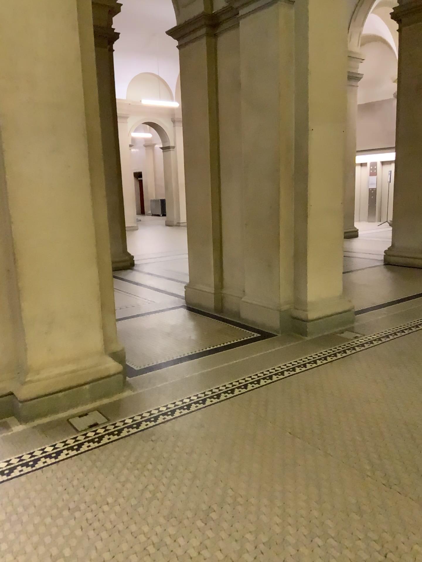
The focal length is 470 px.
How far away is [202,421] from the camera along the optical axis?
2.88 metres

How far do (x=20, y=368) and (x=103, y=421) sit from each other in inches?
27.2

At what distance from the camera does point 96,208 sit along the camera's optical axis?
3201 millimetres

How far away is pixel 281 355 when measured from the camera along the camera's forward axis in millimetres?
3951

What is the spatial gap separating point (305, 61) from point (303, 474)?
3.53m

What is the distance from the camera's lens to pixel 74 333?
321 centimetres

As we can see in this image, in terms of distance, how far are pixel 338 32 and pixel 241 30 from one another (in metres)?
0.91

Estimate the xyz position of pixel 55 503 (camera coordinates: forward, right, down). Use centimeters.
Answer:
(217, -72, 106)

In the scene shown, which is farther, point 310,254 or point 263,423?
point 310,254

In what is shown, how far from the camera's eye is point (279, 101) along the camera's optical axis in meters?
4.36

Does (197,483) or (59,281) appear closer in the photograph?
(197,483)

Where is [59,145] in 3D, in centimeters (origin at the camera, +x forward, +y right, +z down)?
(298, -96, -83)

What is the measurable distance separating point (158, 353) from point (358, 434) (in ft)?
6.44

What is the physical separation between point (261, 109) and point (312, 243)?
4.52 ft

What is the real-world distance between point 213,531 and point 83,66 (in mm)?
2777

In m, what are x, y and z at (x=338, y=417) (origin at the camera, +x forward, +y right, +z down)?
(2.88, 0.79, 0.88)

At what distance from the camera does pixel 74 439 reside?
2715 mm

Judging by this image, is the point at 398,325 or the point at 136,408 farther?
the point at 398,325

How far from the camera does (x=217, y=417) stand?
2926 mm

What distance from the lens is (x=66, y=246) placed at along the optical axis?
10.2ft

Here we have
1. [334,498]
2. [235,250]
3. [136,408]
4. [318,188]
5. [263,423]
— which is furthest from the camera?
[235,250]

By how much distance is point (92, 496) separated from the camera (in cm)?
220

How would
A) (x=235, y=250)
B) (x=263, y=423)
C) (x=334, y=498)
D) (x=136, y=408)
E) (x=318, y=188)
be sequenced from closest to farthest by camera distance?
(x=334, y=498)
(x=263, y=423)
(x=136, y=408)
(x=318, y=188)
(x=235, y=250)
